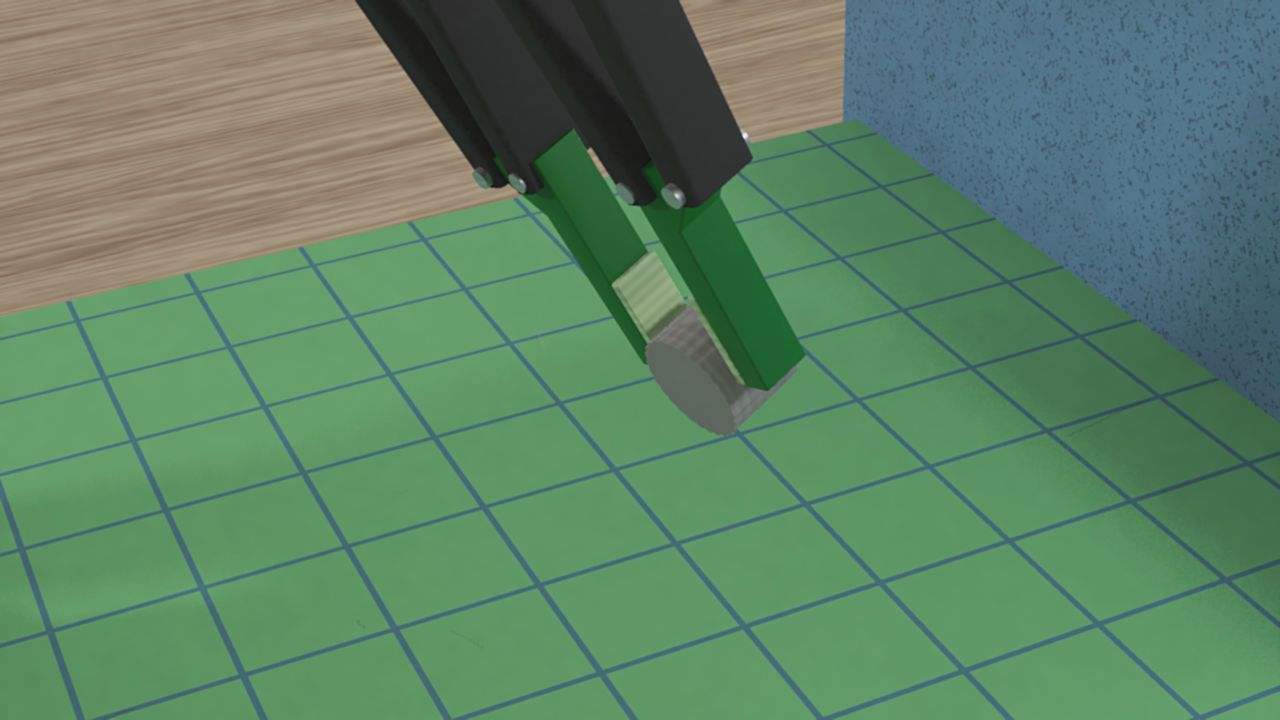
Question: Estimate how far from the lens the spot at (x=66, y=142) is.
Answer: ~2850 mm

Question: What's the distance to the spot at (x=671, y=148) from the camera position?
Answer: ~346 mm

Question: If I'm looking through this camera, how far away is the spot at (x=518, y=199)?
Answer: ~827 mm

Question: how far is the spot at (x=675, y=402) from the spot at (x=493, y=144) in real life
Answer: ~64 mm

Question: Give an estimate of the distance between the spot at (x=671, y=148) and the spot at (x=66, y=142).
Answer: ~2646 mm

Question: Which is nearer in depth, the spot at (x=493, y=144) or the spot at (x=1131, y=420)?
Answer: the spot at (x=493, y=144)

